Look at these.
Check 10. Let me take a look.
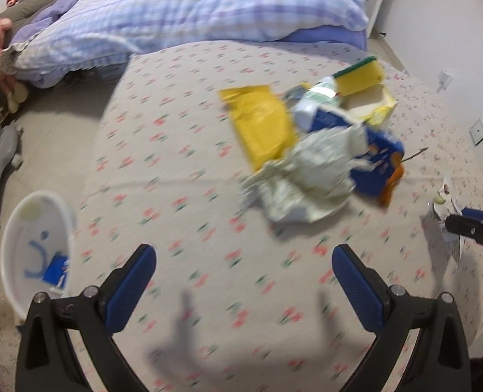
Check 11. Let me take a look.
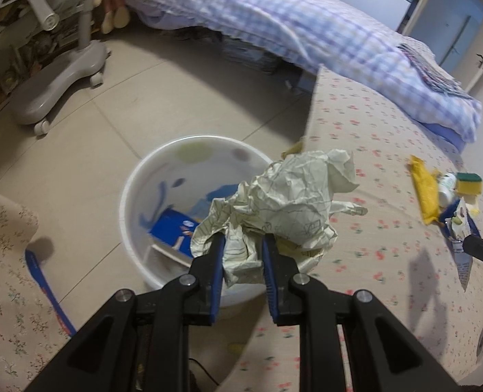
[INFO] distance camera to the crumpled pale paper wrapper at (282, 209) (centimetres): 9.6
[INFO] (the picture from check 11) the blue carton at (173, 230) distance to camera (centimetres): 29.0
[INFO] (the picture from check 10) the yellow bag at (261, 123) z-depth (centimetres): 20.9
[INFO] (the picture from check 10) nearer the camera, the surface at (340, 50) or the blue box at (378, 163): blue box at (378, 163)
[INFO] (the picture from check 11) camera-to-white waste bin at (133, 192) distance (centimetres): 19.5
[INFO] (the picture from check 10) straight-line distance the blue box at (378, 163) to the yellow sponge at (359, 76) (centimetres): 10.5
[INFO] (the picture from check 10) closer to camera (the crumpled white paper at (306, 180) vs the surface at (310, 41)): crumpled white paper at (306, 180)
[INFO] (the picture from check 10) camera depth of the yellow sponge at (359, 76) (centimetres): 17.7
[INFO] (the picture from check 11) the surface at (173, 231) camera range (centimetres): 28.8
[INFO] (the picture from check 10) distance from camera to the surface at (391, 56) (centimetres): 108.5
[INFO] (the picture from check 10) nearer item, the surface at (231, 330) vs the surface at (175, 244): surface at (231, 330)
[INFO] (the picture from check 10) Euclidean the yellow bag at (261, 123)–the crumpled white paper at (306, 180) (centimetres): 8.9
